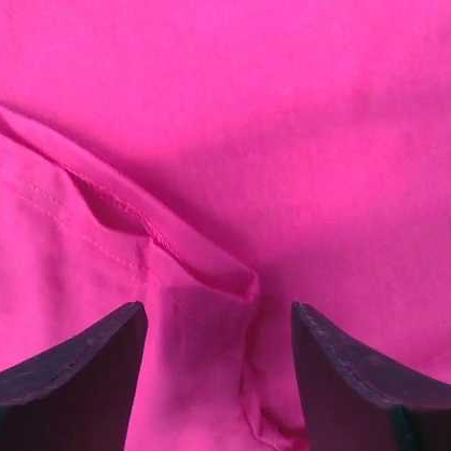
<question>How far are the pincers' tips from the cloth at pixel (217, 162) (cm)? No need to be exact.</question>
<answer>6</answer>
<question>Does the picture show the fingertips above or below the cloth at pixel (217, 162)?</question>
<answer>below</answer>
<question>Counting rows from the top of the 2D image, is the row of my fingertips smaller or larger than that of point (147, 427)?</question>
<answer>smaller</answer>
